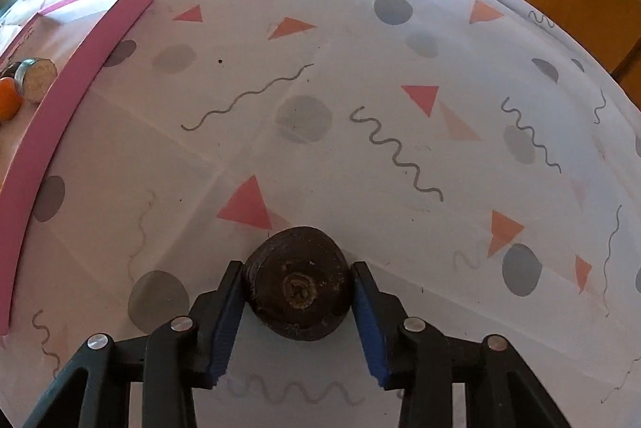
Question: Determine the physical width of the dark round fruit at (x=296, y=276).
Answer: approx. 40 mm

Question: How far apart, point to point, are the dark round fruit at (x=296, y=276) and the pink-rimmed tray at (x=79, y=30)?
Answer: approx. 299 mm

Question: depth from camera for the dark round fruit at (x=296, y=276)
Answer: approx. 102 mm

